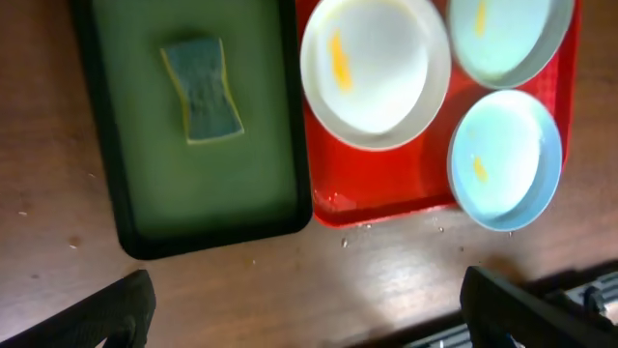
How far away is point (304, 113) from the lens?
0.352 metres

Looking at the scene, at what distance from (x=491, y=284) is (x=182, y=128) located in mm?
306

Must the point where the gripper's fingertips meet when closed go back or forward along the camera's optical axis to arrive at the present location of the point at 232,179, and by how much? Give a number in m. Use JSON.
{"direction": "forward", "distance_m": 0.245}

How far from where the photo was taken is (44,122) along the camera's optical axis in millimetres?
288

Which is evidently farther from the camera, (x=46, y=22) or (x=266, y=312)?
(x=266, y=312)

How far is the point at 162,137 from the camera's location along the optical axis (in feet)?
1.032

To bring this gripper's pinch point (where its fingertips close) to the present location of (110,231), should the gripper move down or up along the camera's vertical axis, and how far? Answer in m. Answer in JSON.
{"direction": "down", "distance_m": 0.024}

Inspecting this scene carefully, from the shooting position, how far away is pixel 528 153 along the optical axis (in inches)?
17.57

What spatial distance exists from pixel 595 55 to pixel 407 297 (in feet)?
1.490

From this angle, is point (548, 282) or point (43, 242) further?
point (548, 282)

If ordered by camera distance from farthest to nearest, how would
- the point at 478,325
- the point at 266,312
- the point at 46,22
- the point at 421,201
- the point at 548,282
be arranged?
the point at 548,282
the point at 421,201
the point at 266,312
the point at 46,22
the point at 478,325

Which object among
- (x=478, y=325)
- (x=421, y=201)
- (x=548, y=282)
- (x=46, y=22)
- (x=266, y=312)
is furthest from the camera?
(x=548, y=282)

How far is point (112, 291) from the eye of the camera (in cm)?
7.7

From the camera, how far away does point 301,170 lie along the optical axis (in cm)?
34.6

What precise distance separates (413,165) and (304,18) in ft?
0.722

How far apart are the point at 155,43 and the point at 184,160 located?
0.116m

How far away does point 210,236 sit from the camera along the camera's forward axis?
0.342 meters

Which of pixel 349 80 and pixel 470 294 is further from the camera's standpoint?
pixel 349 80

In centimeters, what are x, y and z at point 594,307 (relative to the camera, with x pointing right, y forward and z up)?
(46.4, 50.6, -21.6)

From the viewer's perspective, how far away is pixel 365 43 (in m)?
0.359

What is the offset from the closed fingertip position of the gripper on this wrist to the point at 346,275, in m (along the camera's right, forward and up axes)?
(0.048, 0.308, -0.095)

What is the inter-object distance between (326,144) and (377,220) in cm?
11.6

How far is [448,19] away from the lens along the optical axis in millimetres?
371

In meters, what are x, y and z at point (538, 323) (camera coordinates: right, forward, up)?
(0.048, 0.065, -0.031)

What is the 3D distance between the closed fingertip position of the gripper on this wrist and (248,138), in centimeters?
26.2

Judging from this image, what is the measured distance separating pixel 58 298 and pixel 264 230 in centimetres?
21.6

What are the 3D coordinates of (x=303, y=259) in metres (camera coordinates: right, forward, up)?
(-0.007, 0.383, -0.103)
